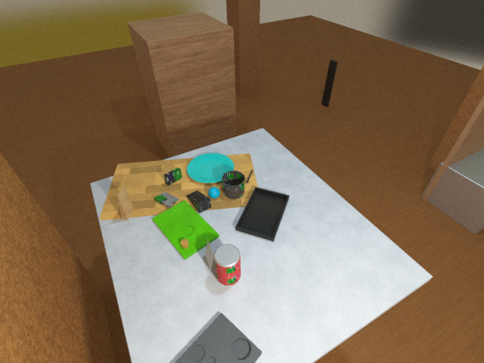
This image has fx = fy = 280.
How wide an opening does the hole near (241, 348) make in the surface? 49 mm.
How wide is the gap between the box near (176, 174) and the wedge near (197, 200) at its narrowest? 94 mm.
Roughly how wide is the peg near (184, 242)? 24 mm.
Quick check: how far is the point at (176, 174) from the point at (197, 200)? 182 mm.
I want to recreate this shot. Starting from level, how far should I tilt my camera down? 43 degrees.
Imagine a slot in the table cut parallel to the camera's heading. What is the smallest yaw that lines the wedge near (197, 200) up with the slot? 34 degrees.
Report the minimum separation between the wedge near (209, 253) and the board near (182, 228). 27 mm.
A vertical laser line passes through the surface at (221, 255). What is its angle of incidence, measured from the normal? 0 degrees.
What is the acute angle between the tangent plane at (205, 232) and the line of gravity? 90 degrees.
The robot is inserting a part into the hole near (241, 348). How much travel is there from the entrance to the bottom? 9 mm.
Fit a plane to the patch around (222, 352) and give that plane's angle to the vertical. 90 degrees.
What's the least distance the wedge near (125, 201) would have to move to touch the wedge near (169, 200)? 80 mm.
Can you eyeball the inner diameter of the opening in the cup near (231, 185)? 83 mm.
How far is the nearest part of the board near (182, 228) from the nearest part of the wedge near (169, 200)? 10 mm.
